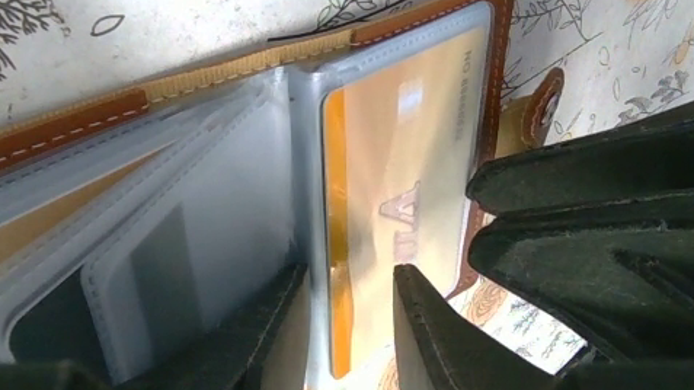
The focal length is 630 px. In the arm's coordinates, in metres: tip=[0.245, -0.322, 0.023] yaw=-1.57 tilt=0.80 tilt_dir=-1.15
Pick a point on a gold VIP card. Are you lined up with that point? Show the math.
Gold VIP card: pixel (402, 115)
Where the gripper would land if lowered straight down: (342, 263)
Gap right in the image ≈ 0.019 m
Gap up in the image ≈ 0.033 m
Image right, in the arm's axes = (cos(yaw), sin(yaw)) = (cos(-1.57), sin(-1.57)) = (0.001, -1.000)
Image up, in the arm's axes = (-sin(yaw), cos(yaw)) = (1.000, 0.001)
Move = gap right × image right + gap up × image up = 0.019 × (0.001, -1.000) + 0.033 × (1.000, 0.001) = (0.033, -0.019) m
New position = tip + move = (0.245, -0.322) + (0.033, -0.019) = (0.278, -0.341) m
Distance to move = √(0.033² + (-0.019)²) = 0.038 m
Lined up (within 0.02 m)? 0.038 ≥ 0.02, so no
